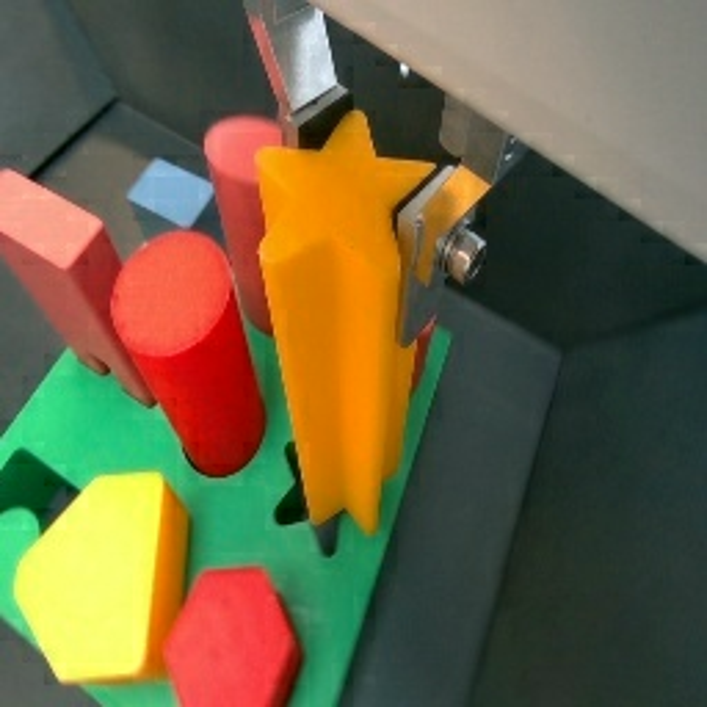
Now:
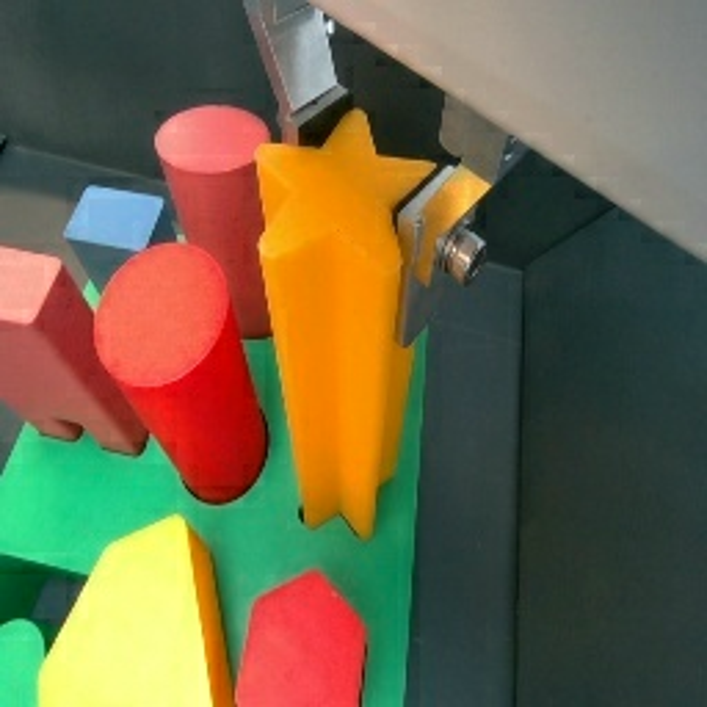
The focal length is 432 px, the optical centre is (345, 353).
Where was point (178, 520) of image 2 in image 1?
[157, 478]
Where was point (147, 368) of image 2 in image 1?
[145, 337]
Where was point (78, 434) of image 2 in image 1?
[106, 372]
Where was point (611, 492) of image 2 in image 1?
[590, 613]
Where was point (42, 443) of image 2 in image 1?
[77, 368]
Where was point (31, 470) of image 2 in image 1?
[65, 389]
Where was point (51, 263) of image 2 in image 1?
[94, 222]
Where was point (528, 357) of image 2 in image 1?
[544, 443]
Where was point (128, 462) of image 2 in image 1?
[140, 410]
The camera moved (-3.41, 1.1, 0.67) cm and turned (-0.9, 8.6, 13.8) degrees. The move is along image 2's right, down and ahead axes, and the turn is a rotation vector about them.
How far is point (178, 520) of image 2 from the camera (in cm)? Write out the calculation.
Match in image 1: (157, 478)
Lens distortion: small, but non-square pixels can throw off triangulation
Depth by eye ≈ 18.0 cm
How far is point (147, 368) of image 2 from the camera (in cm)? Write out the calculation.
Match in image 1: (145, 337)
Lens distortion: small
Corrected for the turn = (145, 337) rotated by (0.9, -8.6, -13.8) degrees = (62, 389)
Disparity in x = 62 − 147 = -85 px
Pixels from centre = 62 − 345 = -283 px
Depth = (focal length × move right − pixels from centre × move ahead) ÷ disparity = (432 × (-3.41) − (-283) × 0.67) ÷ (-85) = (-1473.12 − (-189.61)) ÷ (-85) = -1283.51 ÷ (-85) = 15.1 cm
